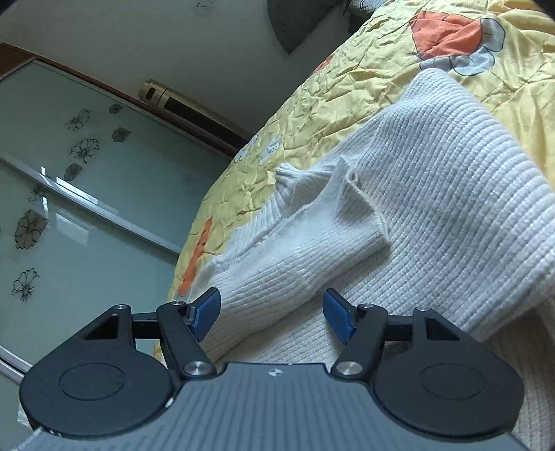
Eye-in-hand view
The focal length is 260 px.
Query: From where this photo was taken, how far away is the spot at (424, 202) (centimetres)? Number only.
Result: 12.1
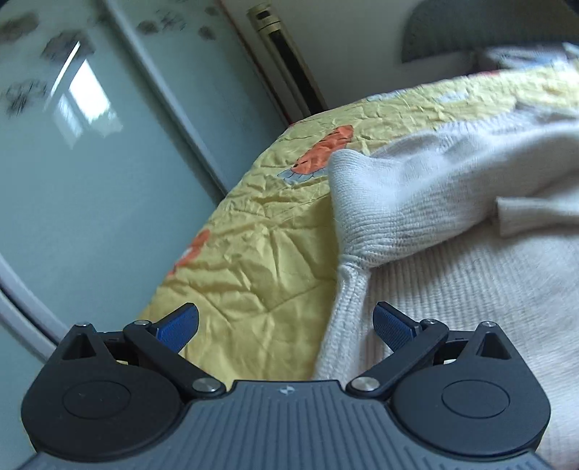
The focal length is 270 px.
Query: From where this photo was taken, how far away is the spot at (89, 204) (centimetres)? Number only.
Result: 53.9
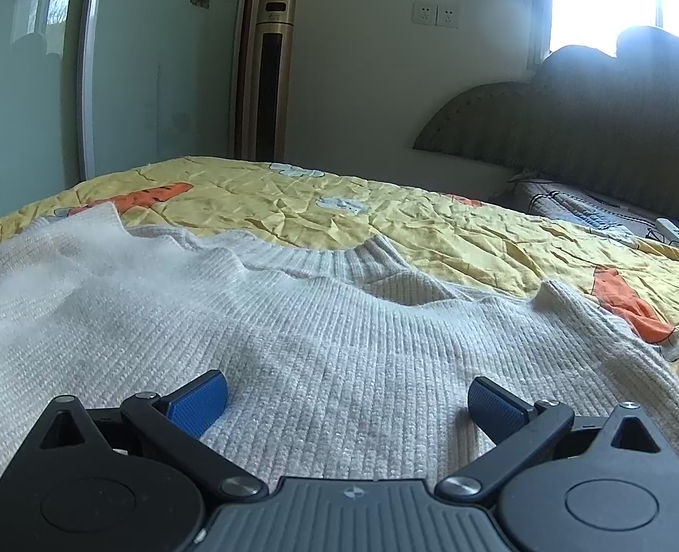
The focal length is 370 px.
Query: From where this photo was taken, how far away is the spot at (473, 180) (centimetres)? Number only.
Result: 133.4
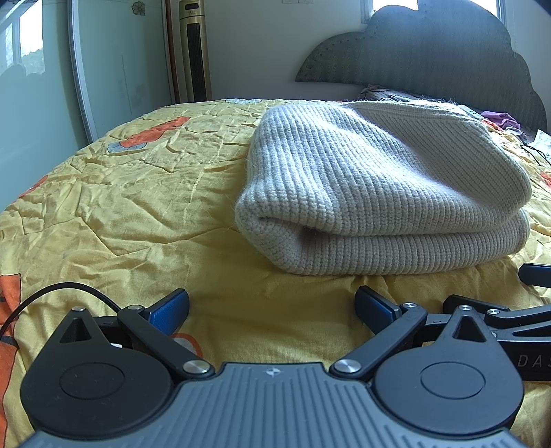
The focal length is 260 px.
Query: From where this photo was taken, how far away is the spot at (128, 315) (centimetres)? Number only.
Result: 8.4
